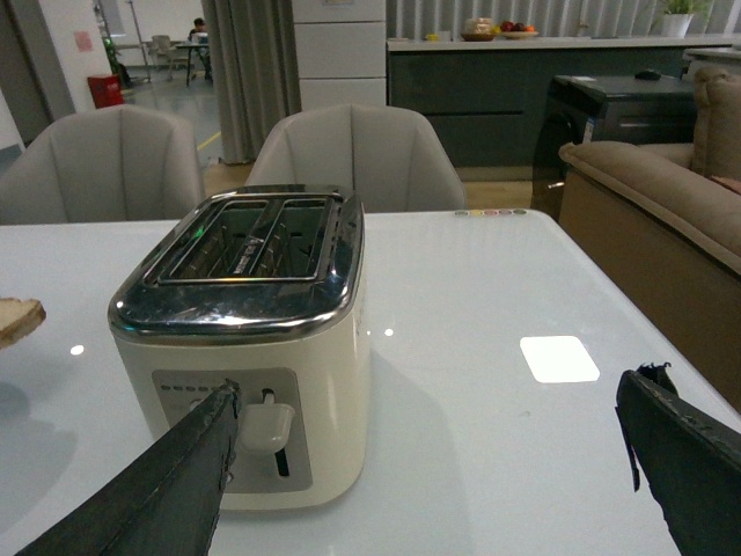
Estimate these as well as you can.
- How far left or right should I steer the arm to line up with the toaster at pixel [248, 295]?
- 8 cm left
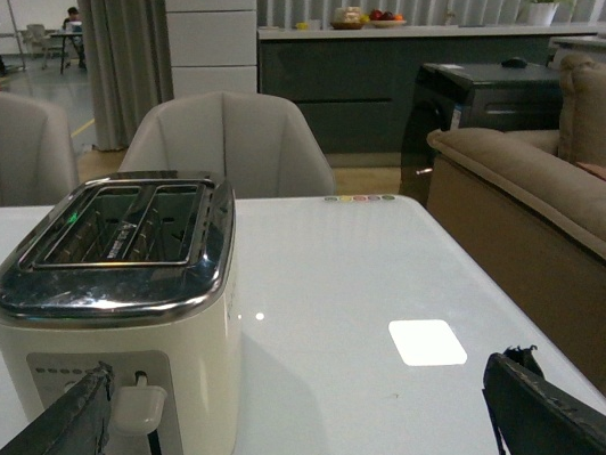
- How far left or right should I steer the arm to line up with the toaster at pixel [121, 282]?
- 8 cm left
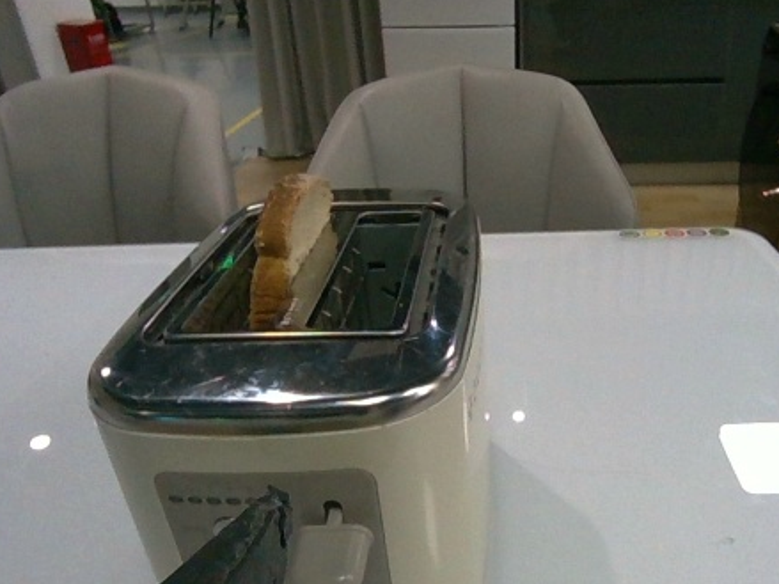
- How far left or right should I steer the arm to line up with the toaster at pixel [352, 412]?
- 6 cm left
